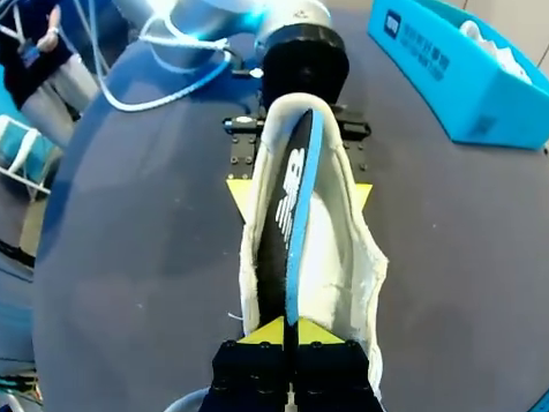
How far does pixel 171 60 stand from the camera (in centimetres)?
28.3

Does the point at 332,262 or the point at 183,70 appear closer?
the point at 332,262

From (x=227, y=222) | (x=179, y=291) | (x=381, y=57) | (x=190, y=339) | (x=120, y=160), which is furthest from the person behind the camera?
(x=381, y=57)

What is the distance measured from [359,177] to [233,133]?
115 mm

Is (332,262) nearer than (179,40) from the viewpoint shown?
Yes

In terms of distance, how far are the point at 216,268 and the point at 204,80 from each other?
298 mm

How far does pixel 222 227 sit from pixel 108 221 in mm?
153

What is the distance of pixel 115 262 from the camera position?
22.2 centimetres

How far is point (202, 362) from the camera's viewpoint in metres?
0.173

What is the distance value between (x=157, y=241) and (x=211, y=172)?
95 millimetres

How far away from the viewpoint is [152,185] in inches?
10.36

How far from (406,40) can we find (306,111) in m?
0.361

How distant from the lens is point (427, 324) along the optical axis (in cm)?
17.2

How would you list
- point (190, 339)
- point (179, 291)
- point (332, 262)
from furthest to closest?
point (179, 291) > point (190, 339) > point (332, 262)

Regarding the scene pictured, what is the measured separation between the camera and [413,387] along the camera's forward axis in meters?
0.145

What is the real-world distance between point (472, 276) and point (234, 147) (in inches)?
10.67

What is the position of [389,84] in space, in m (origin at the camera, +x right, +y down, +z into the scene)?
(0.181, -0.203, 0.329)

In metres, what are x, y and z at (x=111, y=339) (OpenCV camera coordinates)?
(-0.175, 0.133, 0.183)

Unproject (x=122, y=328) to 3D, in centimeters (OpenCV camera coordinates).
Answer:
(-15.8, 11.8, 18.9)

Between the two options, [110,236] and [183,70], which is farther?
[183,70]

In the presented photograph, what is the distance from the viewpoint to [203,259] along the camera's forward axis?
21.8 centimetres

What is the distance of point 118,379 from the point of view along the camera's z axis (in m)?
0.162

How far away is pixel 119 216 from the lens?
0.248m
